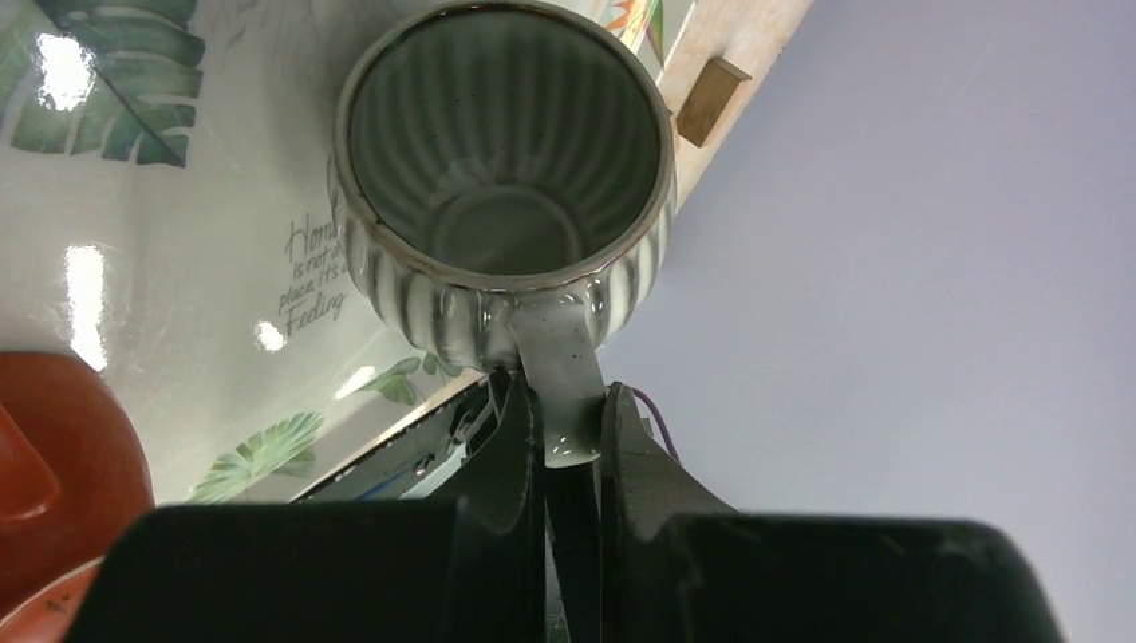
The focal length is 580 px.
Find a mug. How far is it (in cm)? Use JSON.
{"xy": [503, 164], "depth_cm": 19.1}
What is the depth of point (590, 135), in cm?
17.9
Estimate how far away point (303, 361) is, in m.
0.246
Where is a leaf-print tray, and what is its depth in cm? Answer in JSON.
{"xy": [172, 277], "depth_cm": 16.4}
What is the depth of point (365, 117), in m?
0.153
